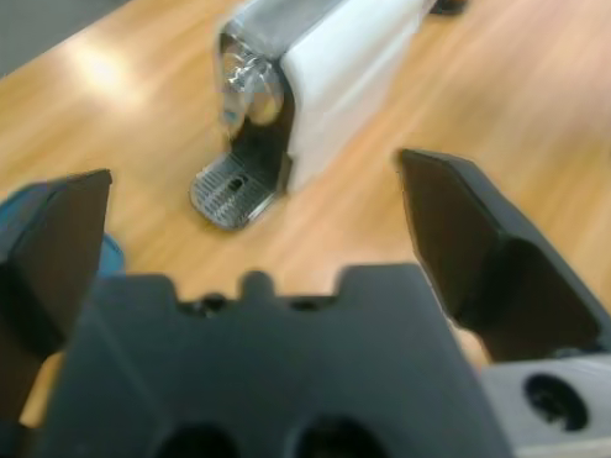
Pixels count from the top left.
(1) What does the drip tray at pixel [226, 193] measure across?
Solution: 84 mm
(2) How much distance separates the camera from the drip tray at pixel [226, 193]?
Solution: 421 mm
